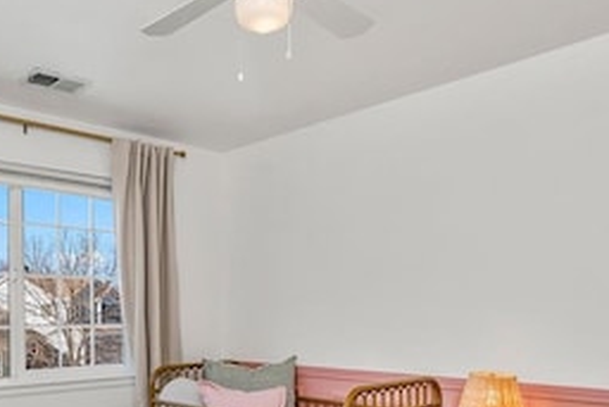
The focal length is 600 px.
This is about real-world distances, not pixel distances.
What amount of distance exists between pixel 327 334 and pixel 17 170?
1.98 meters

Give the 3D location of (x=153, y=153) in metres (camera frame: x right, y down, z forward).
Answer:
(-0.95, -0.29, 3.70)

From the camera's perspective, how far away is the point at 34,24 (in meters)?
2.34

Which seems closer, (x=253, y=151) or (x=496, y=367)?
(x=496, y=367)

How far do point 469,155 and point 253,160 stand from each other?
146 centimetres

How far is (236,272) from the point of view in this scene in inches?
160

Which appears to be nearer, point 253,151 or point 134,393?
point 134,393

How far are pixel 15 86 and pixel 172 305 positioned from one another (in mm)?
1519

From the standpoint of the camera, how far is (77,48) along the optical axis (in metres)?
2.56

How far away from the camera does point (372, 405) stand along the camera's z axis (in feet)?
9.73

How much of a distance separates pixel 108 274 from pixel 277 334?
1128mm

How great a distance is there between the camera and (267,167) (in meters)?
4.01

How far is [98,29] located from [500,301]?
2113 mm

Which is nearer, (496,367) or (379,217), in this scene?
(496,367)

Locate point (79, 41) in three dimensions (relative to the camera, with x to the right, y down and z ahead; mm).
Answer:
(-942, -649, 2504)

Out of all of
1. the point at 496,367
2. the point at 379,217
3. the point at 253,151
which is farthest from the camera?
the point at 253,151

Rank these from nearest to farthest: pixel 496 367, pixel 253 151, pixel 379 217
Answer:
pixel 496 367 < pixel 379 217 < pixel 253 151

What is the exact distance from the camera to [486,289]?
299cm

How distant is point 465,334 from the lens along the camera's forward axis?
3015 millimetres

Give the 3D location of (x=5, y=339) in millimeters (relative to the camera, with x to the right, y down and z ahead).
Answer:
(-1636, 728, 2969)

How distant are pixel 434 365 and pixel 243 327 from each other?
4.43ft

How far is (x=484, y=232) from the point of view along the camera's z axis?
10.0ft

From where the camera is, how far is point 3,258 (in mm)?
3058
